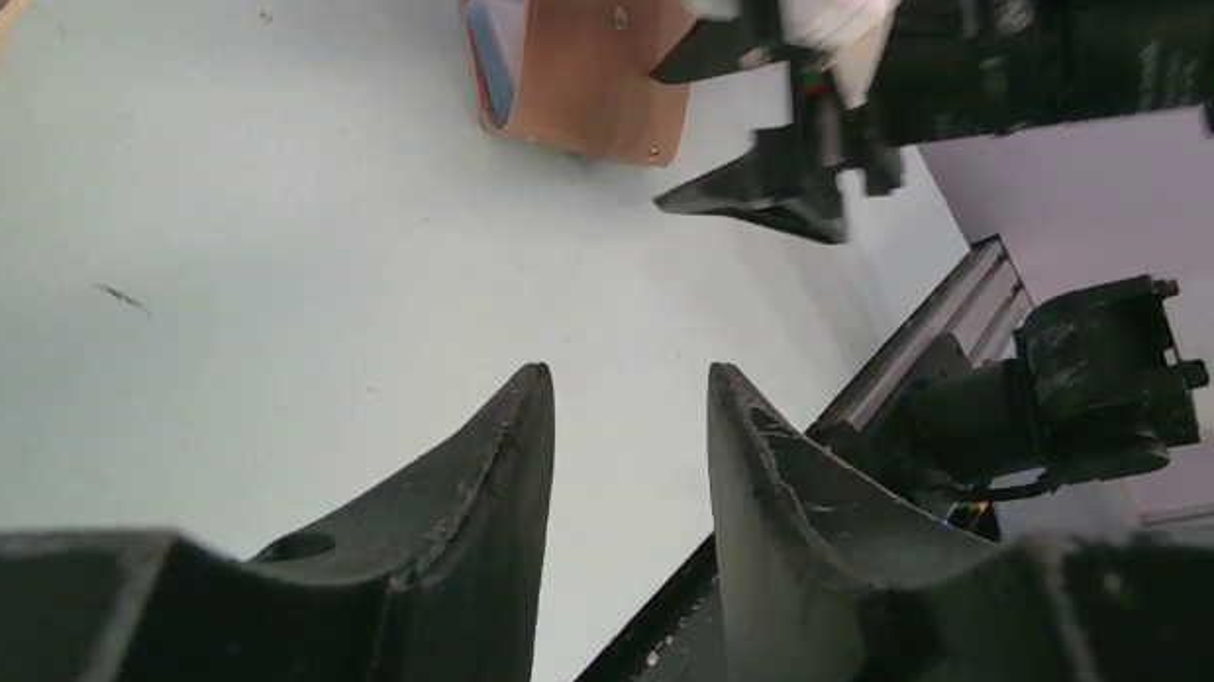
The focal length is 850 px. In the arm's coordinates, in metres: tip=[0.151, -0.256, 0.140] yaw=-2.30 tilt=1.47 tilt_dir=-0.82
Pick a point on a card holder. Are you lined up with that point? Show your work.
Card holder: at (567, 46)
Where the gripper would land, going straight down: (295, 534)
Error right in the image ≈ 0.052 m
Error up in the image ≈ 0.198 m
Image right, in the arm's axes = (cos(yaw), sin(yaw)) = (cos(-2.30), sin(-2.30)) = (-0.666, -0.746)
Image up, in the arm's axes = (-sin(yaw), cos(yaw)) = (0.746, -0.666)
Move = error right × image right + error up × image up = 0.052 × (-0.666, -0.746) + 0.198 × (0.746, -0.666) = (0.113, -0.171) m
New position = tip + move = (0.151, -0.256) + (0.113, -0.171) = (0.264, -0.427) m
Length of the move = √(0.113² + (-0.171)²) = 0.205 m
Lined up (within 0.02 m)? 0.205 ≥ 0.02, so no
